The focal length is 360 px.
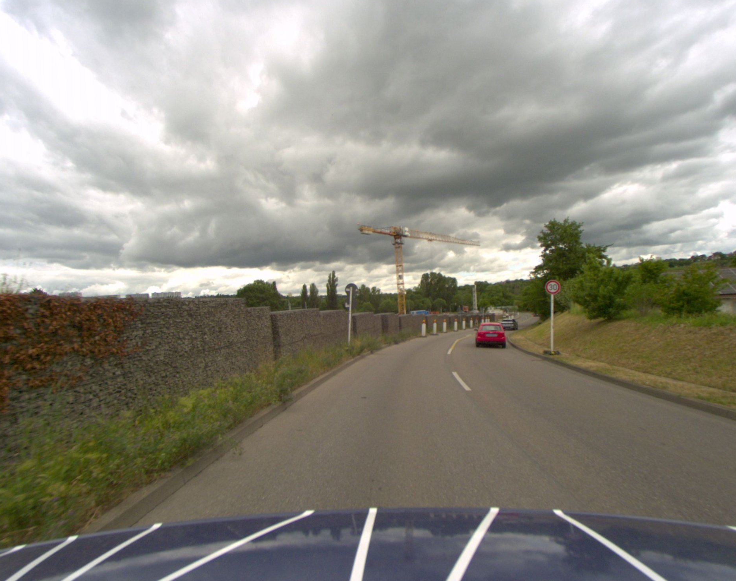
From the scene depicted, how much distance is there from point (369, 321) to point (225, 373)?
1583cm

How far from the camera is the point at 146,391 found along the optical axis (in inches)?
203

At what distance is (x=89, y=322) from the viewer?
4376 mm

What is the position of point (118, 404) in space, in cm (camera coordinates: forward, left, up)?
(465, 328, -151)

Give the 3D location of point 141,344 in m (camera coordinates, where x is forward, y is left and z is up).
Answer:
(5.23, 3.29, -0.80)

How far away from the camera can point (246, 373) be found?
835cm

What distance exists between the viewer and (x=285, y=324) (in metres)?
11.2

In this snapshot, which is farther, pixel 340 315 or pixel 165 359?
pixel 340 315

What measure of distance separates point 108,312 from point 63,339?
81 cm

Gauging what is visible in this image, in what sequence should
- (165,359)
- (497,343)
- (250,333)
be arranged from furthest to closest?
(497,343)
(250,333)
(165,359)

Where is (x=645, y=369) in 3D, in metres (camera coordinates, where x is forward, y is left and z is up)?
(9.93, -7.92, -2.27)

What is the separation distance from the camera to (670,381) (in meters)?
8.60

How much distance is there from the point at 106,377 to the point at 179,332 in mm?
1605

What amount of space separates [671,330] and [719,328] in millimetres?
1826

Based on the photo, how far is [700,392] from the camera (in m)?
7.16

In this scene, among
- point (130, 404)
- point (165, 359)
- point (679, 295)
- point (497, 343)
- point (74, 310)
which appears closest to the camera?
point (74, 310)

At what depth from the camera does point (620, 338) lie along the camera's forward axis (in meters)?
13.6

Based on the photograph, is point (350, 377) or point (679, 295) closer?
point (350, 377)

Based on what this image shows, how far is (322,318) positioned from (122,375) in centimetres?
1005

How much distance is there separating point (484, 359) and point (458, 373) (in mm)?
4303

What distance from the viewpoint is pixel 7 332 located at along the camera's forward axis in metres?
3.48

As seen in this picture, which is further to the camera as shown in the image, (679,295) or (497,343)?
(497,343)

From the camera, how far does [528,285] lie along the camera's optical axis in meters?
57.7
